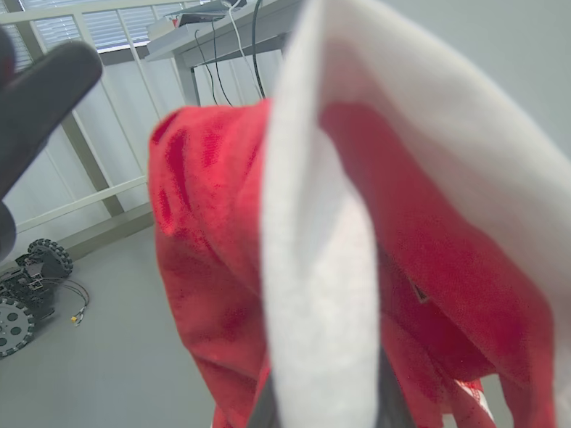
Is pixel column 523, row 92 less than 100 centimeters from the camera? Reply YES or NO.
YES
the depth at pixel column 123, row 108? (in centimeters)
222.9
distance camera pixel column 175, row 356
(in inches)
39.4
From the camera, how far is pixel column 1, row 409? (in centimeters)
99.7
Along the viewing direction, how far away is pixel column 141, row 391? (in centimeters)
90.9
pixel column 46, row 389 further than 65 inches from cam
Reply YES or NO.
NO
